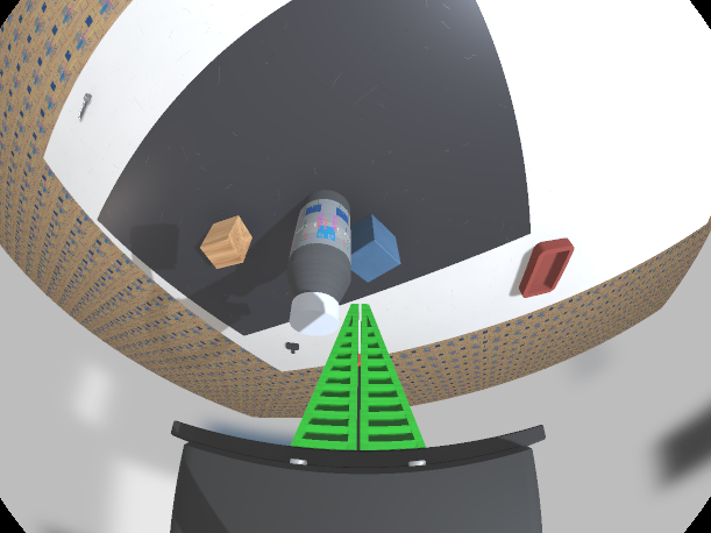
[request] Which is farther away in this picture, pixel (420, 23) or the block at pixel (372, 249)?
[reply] the block at pixel (372, 249)
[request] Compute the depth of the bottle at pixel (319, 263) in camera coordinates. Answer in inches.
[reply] about 6.4 inches
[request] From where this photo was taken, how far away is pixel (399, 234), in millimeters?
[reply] about 257 millimeters
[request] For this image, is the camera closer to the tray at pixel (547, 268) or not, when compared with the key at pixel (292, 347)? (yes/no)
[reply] yes
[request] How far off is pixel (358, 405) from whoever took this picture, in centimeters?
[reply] about 39.3 centimeters
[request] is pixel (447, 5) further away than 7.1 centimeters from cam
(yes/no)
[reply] yes
